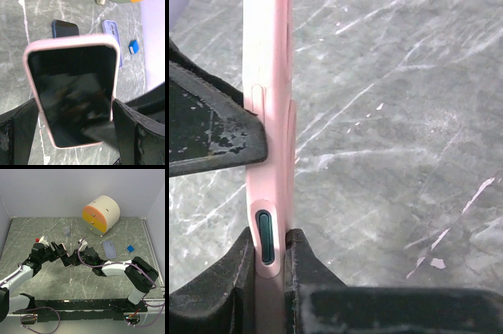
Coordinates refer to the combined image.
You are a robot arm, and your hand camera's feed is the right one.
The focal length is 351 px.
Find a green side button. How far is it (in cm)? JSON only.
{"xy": [265, 236], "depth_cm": 12.1}
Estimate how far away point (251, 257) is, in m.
0.11
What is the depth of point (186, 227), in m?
0.37
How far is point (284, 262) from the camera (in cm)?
12.1
